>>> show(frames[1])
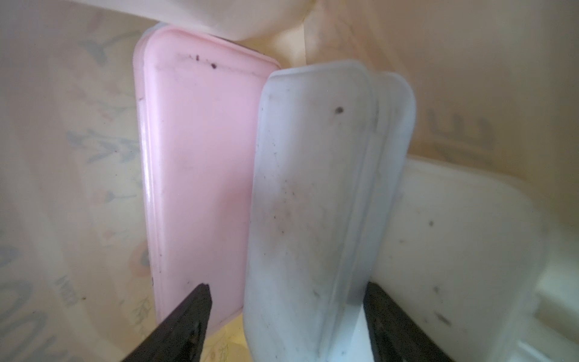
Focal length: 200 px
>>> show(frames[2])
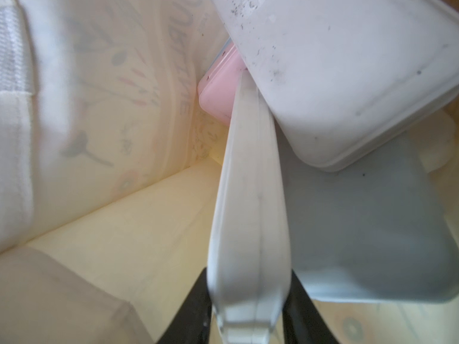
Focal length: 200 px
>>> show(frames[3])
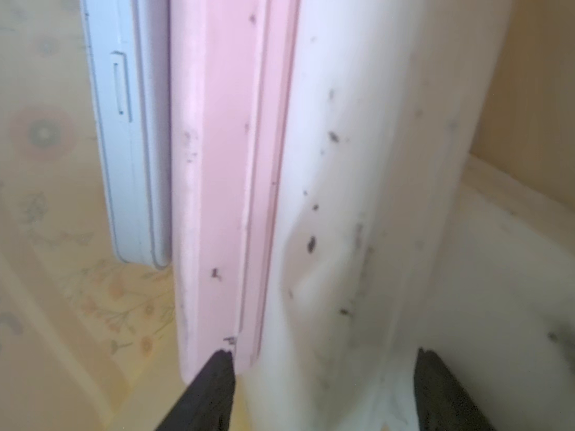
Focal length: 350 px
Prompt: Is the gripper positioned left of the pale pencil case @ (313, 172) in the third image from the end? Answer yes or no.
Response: yes

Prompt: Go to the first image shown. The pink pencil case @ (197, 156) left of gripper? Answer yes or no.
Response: yes

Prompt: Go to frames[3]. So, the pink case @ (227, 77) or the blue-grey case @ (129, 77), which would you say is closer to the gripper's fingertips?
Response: the pink case

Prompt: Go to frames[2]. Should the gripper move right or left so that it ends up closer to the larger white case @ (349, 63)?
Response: right

